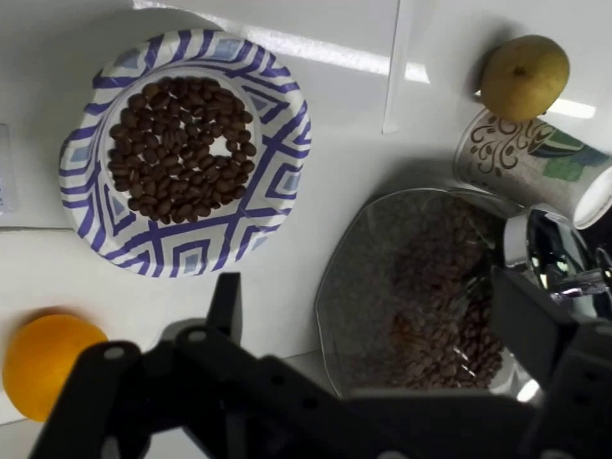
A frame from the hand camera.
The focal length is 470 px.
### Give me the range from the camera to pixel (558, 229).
34.1 centimeters.

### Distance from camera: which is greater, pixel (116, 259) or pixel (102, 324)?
Pixel (102, 324).

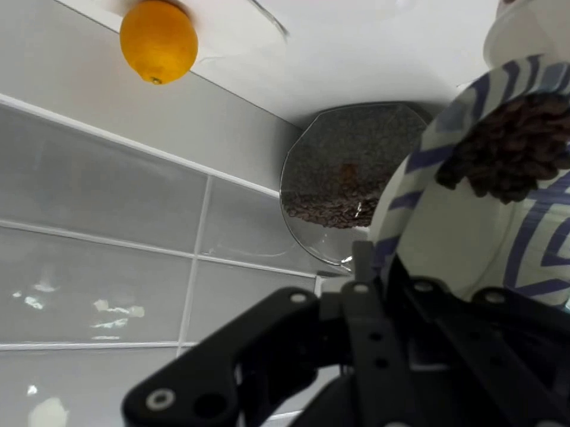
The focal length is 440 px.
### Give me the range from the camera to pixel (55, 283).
40.2 centimeters.

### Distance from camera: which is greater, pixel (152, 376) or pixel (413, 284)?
Pixel (413, 284).

